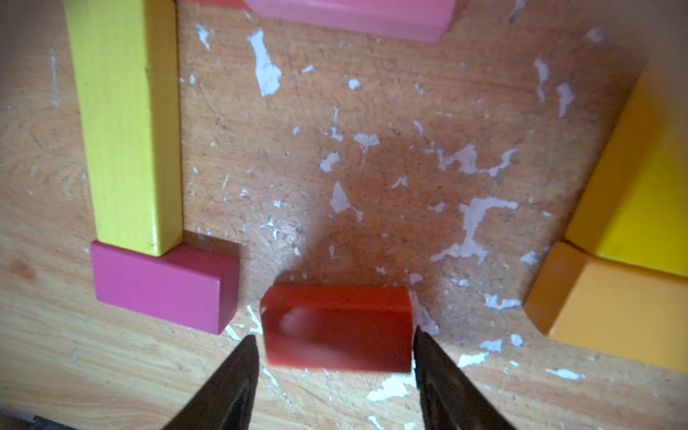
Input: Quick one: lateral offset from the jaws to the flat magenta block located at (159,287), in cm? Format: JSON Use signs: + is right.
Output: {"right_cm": -8}
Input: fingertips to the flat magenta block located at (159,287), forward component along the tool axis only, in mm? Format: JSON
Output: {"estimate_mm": 15}
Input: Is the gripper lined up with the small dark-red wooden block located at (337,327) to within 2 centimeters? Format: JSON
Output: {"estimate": true}
